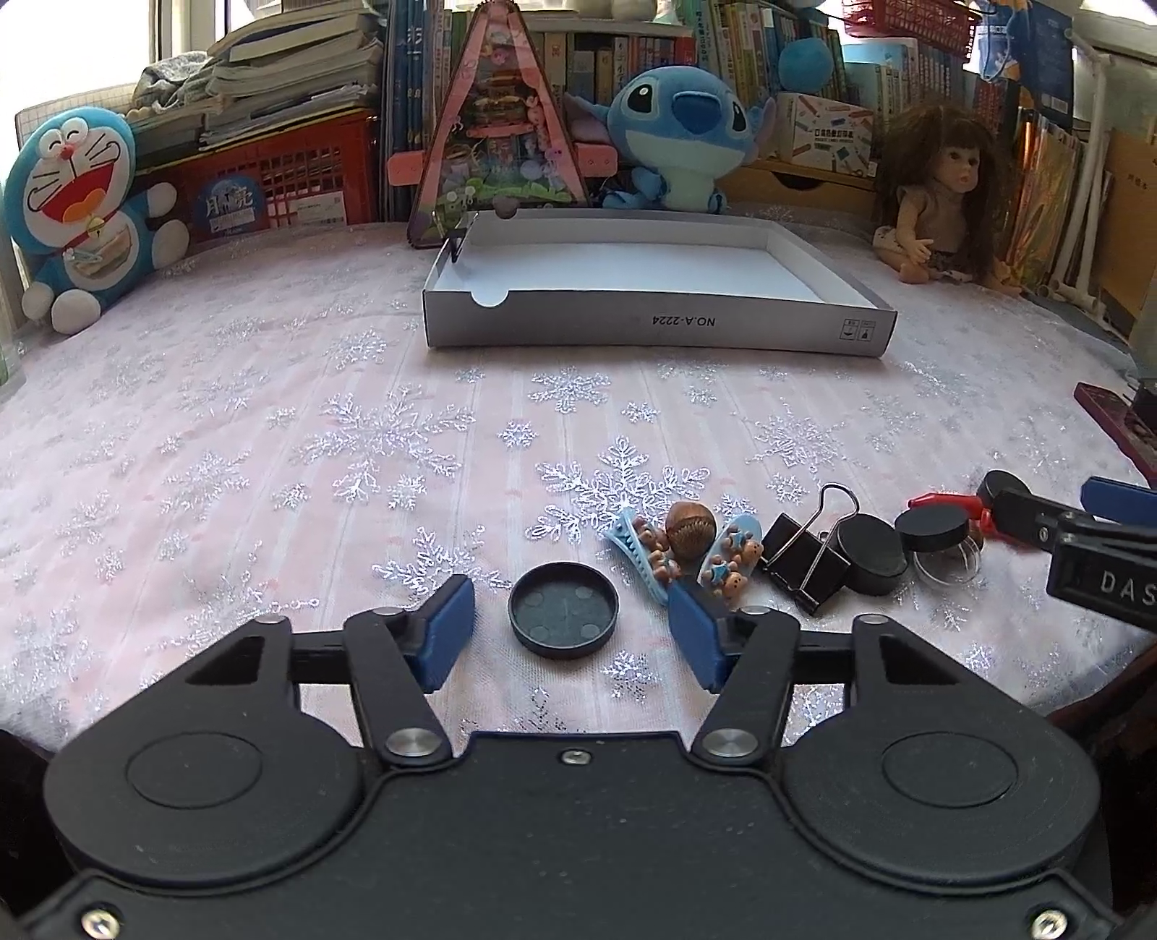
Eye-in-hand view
If the robot picked up the long-haired doll, would it need to carry it left or right to reach the round black lid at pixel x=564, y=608? Format: JSON -> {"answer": "left"}
In comparison with the long-haired doll, is the shallow grey cardboard tray at pixel x=540, y=275 positioned left or right in the photo? Format: JSON -> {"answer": "left"}
From the blue plush toy at pixel x=672, y=122, in which camera directions and by how much does the shallow grey cardboard tray at pixel x=540, y=275 lie? Left/right, up/down, forward/back please. Measure in cm. Count right and down and forward as positive. Format: JSON -> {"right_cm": -11.9, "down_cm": 17.5, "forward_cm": -3.1}
Would the round black lid be too wide for fingers opened to 2 centimetres? Format: JSON -> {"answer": true}
